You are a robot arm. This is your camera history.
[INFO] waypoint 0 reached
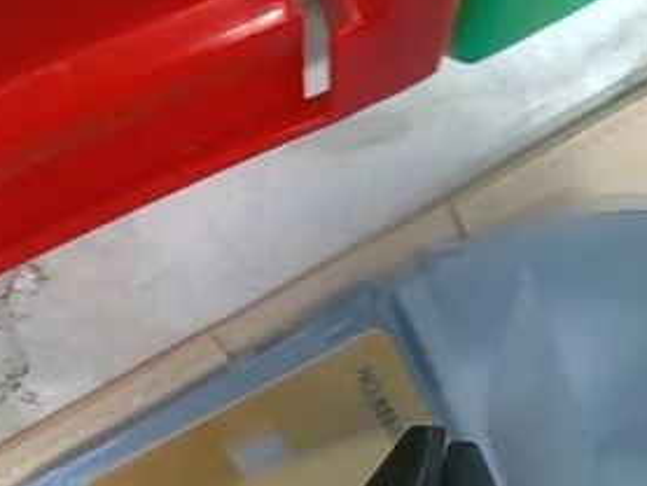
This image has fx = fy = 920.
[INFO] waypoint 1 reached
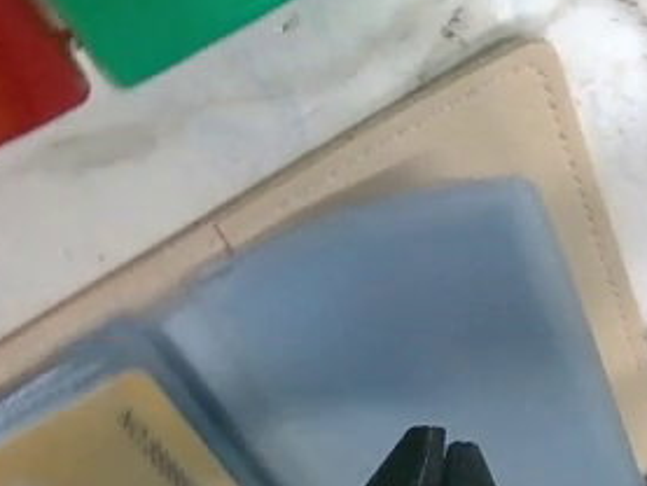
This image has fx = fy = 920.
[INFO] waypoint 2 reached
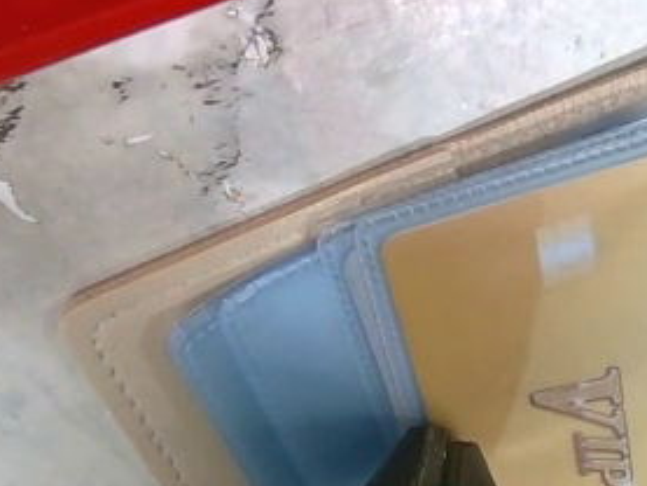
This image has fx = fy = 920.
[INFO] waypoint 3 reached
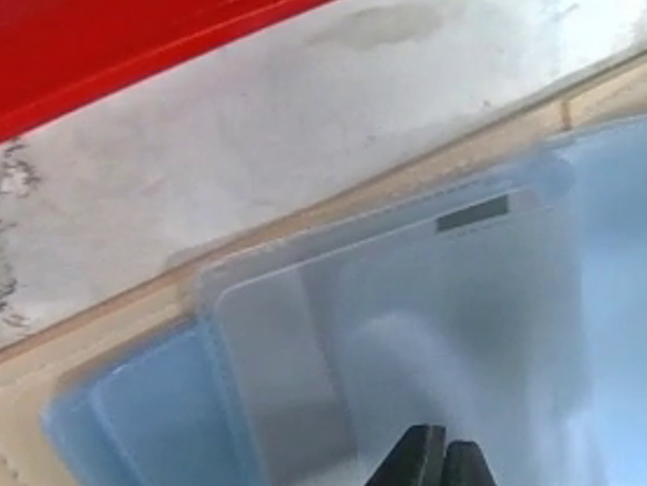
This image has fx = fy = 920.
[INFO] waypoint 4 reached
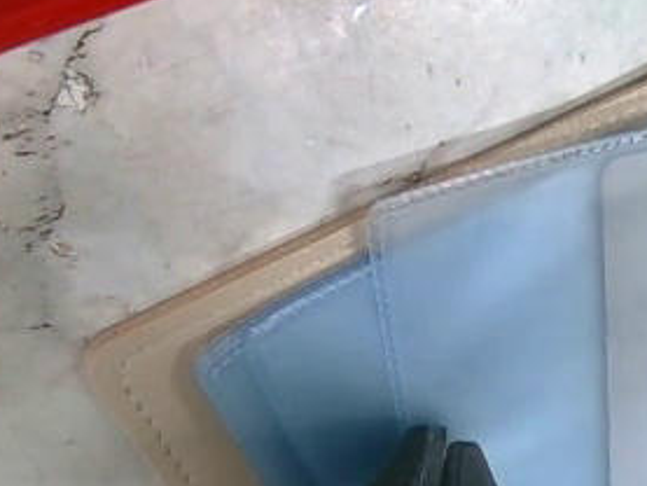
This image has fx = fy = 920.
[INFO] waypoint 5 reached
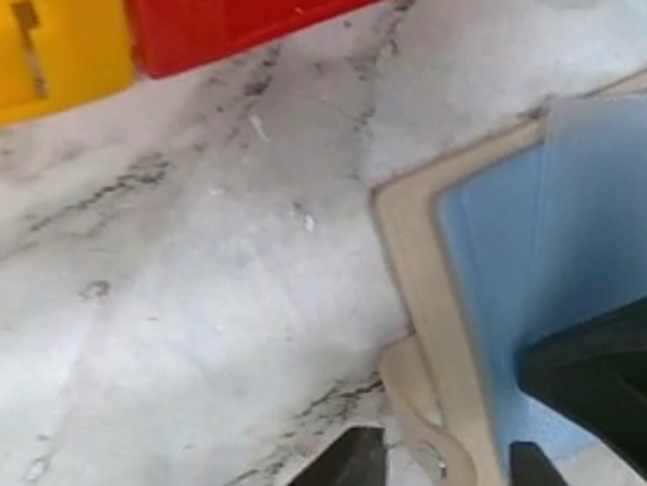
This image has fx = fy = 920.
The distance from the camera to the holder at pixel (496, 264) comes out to 0.24 m.
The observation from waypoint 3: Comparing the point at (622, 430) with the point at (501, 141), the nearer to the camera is the point at (501, 141).
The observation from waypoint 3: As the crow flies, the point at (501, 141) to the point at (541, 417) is 0.05 m.
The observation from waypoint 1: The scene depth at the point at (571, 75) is 0.15 m.
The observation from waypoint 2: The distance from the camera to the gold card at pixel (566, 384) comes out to 0.14 m.
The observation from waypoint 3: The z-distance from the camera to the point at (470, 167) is 0.15 m.
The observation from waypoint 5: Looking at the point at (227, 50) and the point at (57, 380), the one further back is the point at (57, 380).
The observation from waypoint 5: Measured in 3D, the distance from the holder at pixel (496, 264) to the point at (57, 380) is 0.11 m.
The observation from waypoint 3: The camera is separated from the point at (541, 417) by 0.16 m.
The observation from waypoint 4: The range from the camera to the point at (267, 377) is 0.13 m.
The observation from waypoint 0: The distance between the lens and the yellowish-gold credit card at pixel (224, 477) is 0.15 m.
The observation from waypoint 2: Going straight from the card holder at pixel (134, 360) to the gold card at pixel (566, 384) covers 0.07 m.
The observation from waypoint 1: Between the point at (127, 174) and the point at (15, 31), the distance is 0.06 m.
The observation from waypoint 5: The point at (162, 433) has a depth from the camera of 0.23 m.
